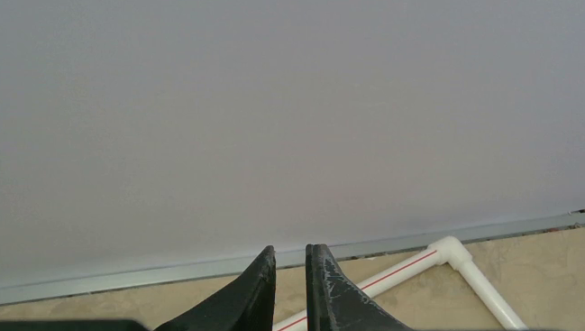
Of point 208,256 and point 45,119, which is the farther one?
point 208,256

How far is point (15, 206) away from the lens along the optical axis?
0.41 meters

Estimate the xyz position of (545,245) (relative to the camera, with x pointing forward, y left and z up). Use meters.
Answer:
(0.596, -0.414, -0.131)

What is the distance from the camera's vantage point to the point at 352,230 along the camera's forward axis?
560mm

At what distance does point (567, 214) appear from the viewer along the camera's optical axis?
0.66 metres

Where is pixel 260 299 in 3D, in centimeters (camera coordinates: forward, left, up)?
(9.2, 0.7, -3.2)

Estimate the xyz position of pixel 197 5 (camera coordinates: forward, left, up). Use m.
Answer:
(0.290, 0.068, 0.114)

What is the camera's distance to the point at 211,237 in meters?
0.51

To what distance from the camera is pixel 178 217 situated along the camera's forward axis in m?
0.47

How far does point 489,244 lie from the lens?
589mm

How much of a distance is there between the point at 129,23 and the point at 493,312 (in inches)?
21.17

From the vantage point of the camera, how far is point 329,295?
0.307ft

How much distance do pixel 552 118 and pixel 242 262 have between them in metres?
0.45

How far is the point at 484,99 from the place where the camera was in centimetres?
41.2

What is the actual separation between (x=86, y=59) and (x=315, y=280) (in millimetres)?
280

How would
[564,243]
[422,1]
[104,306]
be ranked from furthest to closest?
[564,243], [104,306], [422,1]

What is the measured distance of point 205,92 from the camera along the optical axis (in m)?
0.34

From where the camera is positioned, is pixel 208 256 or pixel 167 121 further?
pixel 208 256

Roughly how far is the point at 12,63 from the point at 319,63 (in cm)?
23.3

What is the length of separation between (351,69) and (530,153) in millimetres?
316

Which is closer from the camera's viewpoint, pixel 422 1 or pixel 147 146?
pixel 422 1

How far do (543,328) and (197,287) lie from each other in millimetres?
482

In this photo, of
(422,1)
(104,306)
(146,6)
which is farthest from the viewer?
(104,306)
